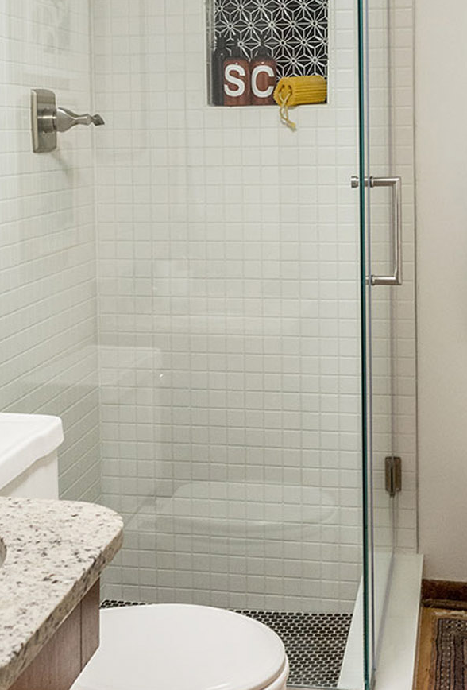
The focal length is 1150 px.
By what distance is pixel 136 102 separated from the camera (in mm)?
2460

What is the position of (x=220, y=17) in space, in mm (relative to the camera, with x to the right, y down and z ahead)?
(-27, -692, 2394)

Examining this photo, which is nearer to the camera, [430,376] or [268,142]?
[268,142]

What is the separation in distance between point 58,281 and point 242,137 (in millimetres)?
531

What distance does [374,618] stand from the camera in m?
2.63

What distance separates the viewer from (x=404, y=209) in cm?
329

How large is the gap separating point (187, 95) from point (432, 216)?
110cm

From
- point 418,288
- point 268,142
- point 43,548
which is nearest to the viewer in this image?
point 43,548

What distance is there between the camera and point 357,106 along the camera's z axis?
2.37 m

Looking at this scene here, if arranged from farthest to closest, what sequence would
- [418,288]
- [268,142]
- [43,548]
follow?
1. [418,288]
2. [268,142]
3. [43,548]

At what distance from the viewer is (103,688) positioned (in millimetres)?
1882

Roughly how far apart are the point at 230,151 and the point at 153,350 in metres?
0.47

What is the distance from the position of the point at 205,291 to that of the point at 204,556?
59 centimetres

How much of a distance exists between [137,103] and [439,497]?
5.21 ft

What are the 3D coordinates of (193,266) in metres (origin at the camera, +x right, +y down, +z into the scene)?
(-0.09, -0.17, 2.52)

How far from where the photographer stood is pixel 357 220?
242cm

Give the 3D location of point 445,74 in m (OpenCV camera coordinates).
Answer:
(0.60, -0.76, 3.23)

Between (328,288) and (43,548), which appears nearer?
(43,548)

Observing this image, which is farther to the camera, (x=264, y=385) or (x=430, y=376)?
(x=430, y=376)

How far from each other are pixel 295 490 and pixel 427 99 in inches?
51.3

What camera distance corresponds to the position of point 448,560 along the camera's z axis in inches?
136

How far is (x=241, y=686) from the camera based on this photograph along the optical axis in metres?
1.91

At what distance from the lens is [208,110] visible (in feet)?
7.98
